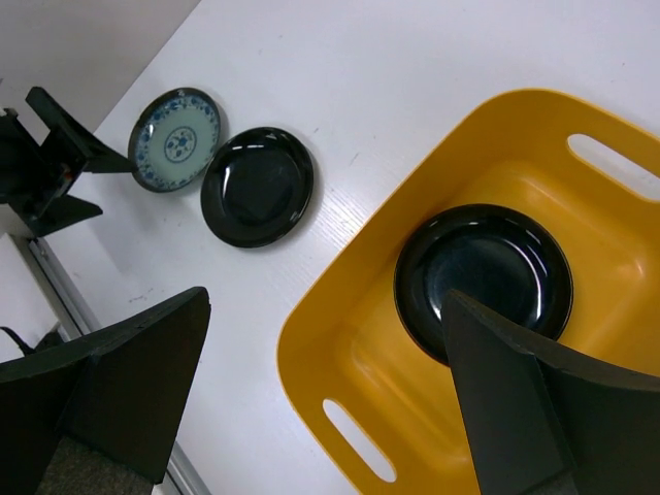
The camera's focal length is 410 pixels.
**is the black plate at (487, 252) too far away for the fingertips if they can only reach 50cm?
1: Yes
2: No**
2

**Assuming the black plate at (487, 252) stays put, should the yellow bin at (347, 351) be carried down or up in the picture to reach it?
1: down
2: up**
2

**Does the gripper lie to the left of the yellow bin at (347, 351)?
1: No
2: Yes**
2

